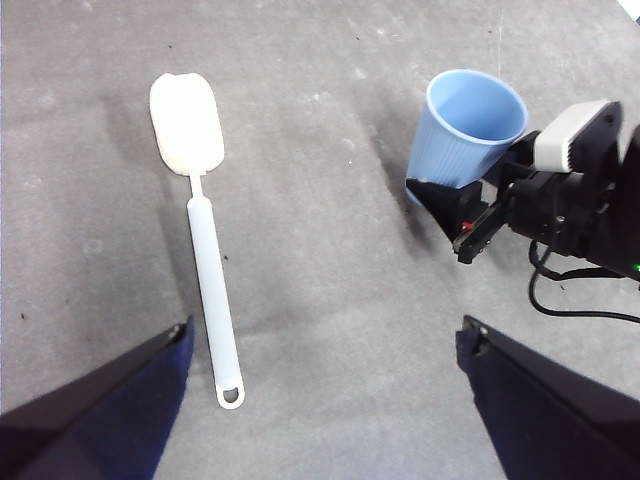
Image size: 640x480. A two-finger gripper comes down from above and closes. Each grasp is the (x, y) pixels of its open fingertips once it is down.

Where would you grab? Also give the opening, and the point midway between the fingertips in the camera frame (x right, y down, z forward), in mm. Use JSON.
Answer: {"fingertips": [[179, 191], [215, 182]], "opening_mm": 32, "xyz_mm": [-112, -46, 390]}

